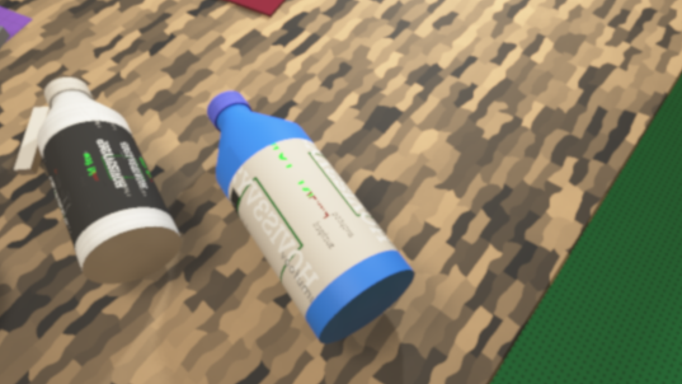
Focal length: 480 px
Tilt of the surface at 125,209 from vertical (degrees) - 67 degrees
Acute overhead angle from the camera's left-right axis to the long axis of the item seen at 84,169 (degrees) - 60 degrees
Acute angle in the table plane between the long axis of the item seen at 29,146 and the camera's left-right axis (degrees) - 87 degrees
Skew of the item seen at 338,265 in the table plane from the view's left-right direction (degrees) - 57 degrees
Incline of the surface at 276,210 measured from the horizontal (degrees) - 28 degrees
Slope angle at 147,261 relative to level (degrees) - 90 degrees
